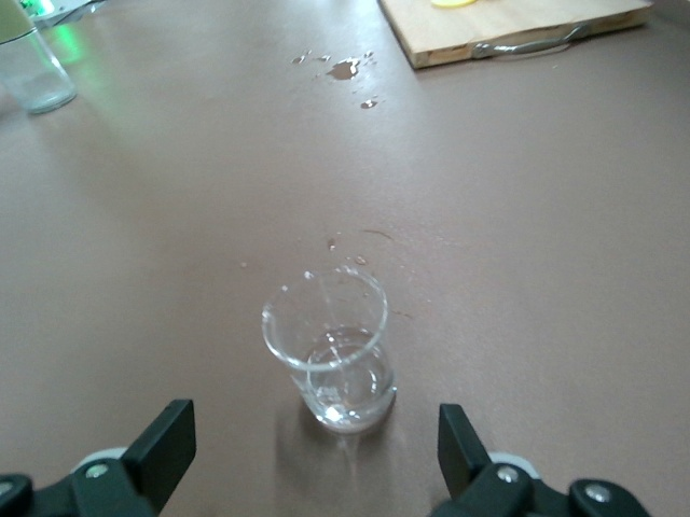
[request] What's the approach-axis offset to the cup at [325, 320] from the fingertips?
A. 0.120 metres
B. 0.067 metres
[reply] B
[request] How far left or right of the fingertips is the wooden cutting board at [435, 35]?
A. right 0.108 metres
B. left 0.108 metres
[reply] A
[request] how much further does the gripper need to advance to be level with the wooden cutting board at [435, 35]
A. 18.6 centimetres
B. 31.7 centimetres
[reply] B
